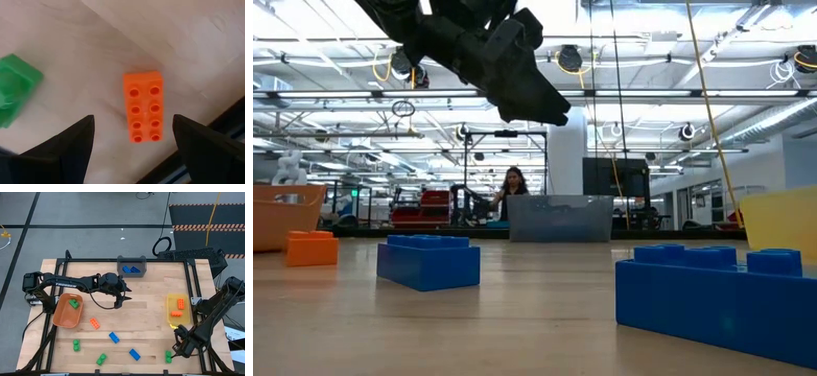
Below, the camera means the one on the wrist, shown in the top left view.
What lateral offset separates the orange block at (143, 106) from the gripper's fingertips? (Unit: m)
0.011 meters right
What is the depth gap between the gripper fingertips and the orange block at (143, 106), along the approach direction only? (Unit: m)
0.033 meters
